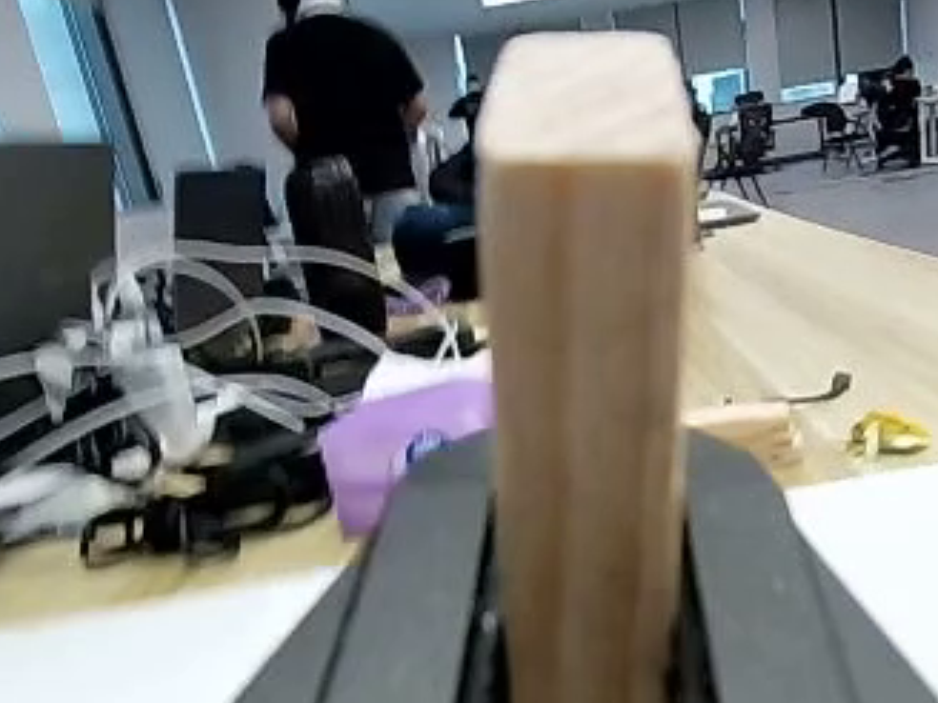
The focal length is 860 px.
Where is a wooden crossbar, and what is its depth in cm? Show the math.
Pixel: (581, 510)
Endpoints: (499, 528), (682, 528)
Size in pixels = 682 − 499 = 183 px
Real size ≈ 1.4 cm
Distance from the camera = focal length × real size ÷ size in pixels = 860 × 1.4 ÷ 183 = 6.6 cm
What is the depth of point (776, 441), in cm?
48.6
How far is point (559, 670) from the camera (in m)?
0.069
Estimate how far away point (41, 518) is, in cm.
55.8
